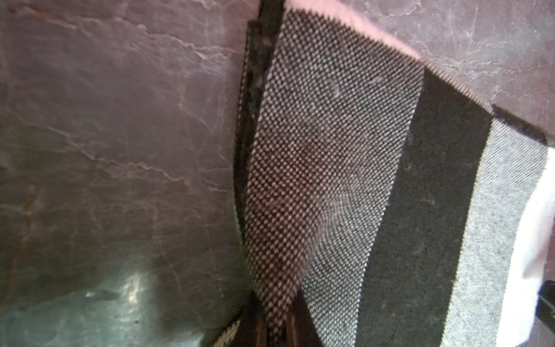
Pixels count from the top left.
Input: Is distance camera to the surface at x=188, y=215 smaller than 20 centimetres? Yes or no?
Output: yes
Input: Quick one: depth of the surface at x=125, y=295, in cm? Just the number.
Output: 8
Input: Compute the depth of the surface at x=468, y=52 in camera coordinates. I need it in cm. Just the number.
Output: 15
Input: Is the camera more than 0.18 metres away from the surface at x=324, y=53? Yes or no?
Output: no
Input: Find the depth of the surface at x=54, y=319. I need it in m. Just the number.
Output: 0.07
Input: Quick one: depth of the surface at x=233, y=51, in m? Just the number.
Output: 0.09
